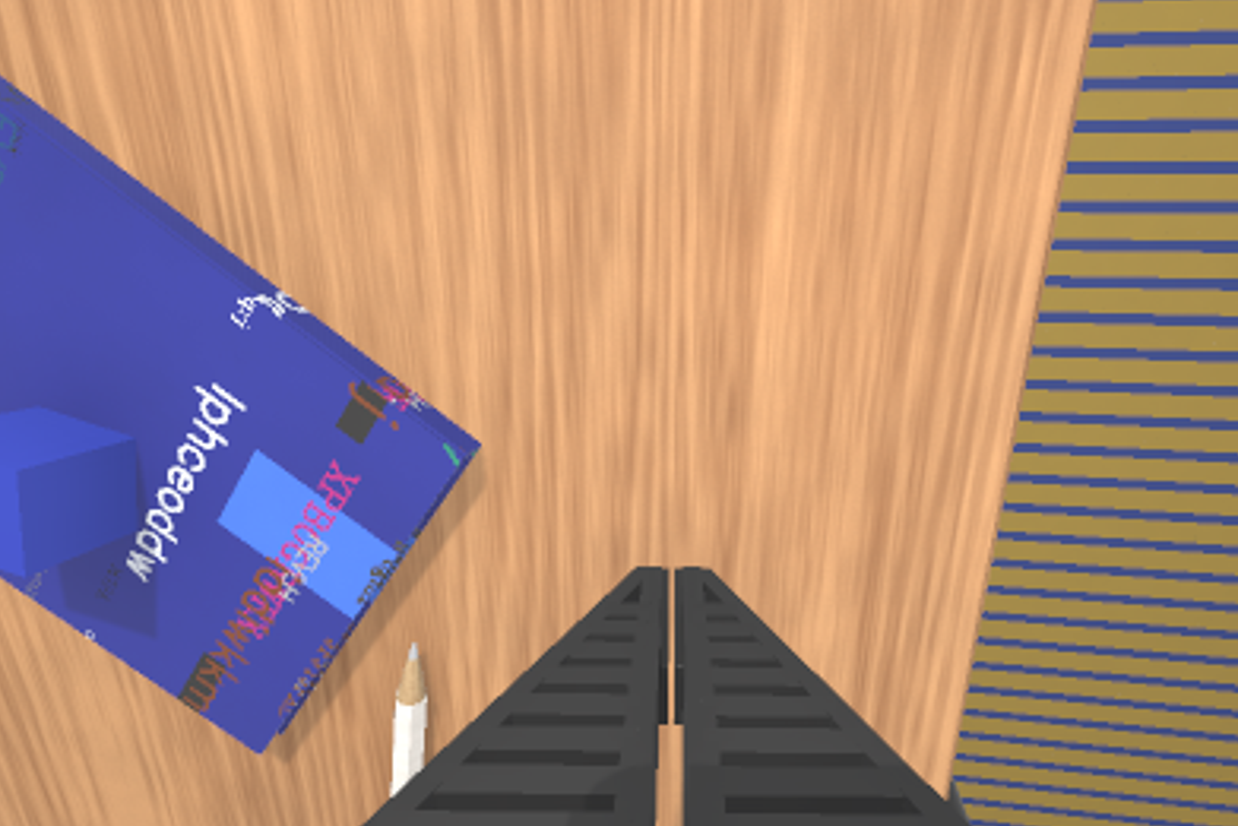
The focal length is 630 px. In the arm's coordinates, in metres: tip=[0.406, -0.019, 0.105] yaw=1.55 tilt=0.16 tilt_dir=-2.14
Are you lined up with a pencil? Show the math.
Pencil: pixel (410, 723)
Spot straight below the gripper: (702, 486)
Offset right in the picture ≈ -0.093 m
Offset up in the picture ≈ -0.084 m
Picture right, in the arm's axes = (cos(yaw), sin(yaw)) = (cos(1.55), sin(1.55)) = (0.021, 1.000)
Picture up, in the arm's axes = (-sin(yaw), cos(yaw)) = (-1.000, 0.021)
Move = offset right * picture right + offset up * picture up = -0.093 * (0.021, 1.000) + (-0.084) * (-1.000, 0.021) = (0.082, -0.095) m
New position = tip + move = (0.406, -0.019) + (0.082, -0.095) = (0.488, -0.114) m
Distance to move = sqrt(0.082^2 + (-0.095)^2) = 0.125 m
Lined up (within 0.02 m)? 0.125 >= 0.02, so no
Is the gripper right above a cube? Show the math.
Cube: pixel (20, 488)
Spot straight below the gripper: (702, 486)
Offset right in the picture ≈ -0.168 m
Offset up in the picture ≈ 0.004 m
Picture right, in the arm's axes = (cos(yaw), sin(yaw)) = (cos(1.55), sin(1.55)) = (0.021, 1.000)
Picture up, in the arm's axes = (-sin(yaw), cos(yaw)) = (-1.000, 0.021)
Move = offset right * picture right + offset up * picture up = -0.168 * (0.021, 1.000) + 0.004 * (-1.000, 0.021) = (-0.008, -0.168) m
New position = tip + move = (0.406, -0.019) + (-0.008, -0.168) = (0.398, -0.187) m
Distance to move = sqrt((-0.008)^2 + (-0.168)^2) = 0.168 m
Lined up (within 0.02 m)? 0.168 >= 0.02, so no
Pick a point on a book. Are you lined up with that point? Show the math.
Book: pixel (147, 356)
Spot straight below the gripper: (702, 486)
Offset right in the picture ≈ -0.157 m
Offset up in the picture ≈ 0.033 m
Picture right, in the arm's axes = (cos(yaw), sin(yaw)) = (cos(1.55), sin(1.55)) = (0.021, 1.000)
Picture up, in the arm's axes = (-sin(yaw), cos(yaw)) = (-1.000, 0.021)
Move = offset right * picture right + offset up * picture up = -0.157 * (0.021, 1.000) + 0.033 * (-1.000, 0.021) = (-0.036, -0.156) m
New position = tip + move = (0.406, -0.019) + (-0.036, -0.156) = (0.370, -0.175) m
Distance to move = sqrt((-0.036)^2 + (-0.156)^2) = 0.160 m
Lined up (within 0.02 m)? 0.160 >= 0.02, so no
